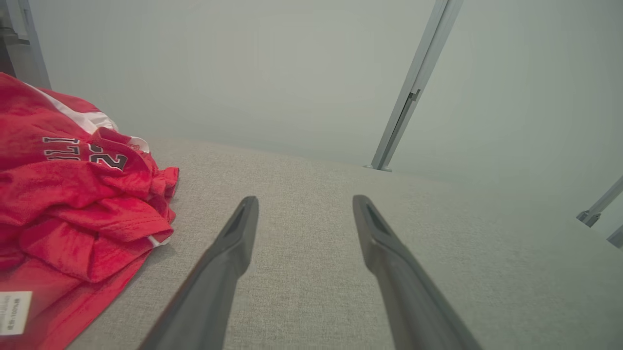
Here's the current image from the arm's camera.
From the camera, the point at (349, 270) is more distant than the point at (139, 290) by 6.0 cm.
Relative to the camera, the point at (292, 184) sits at a depth of 36.9 cm.
Seen from the camera, the point at (311, 160) lies at a depth of 47.7 cm.
